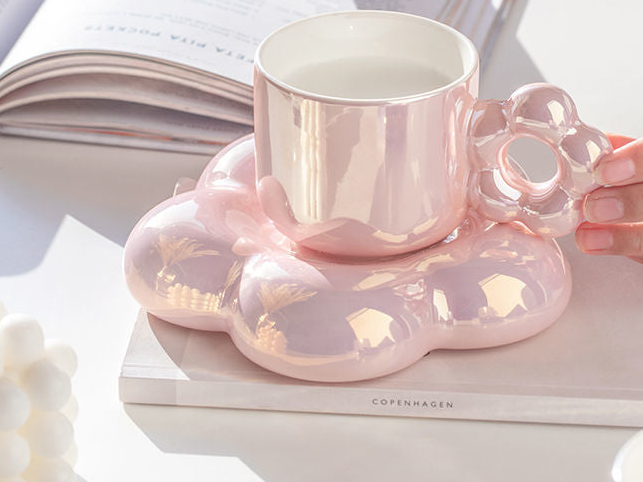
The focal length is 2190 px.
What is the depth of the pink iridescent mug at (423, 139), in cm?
82.5
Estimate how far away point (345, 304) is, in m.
0.82
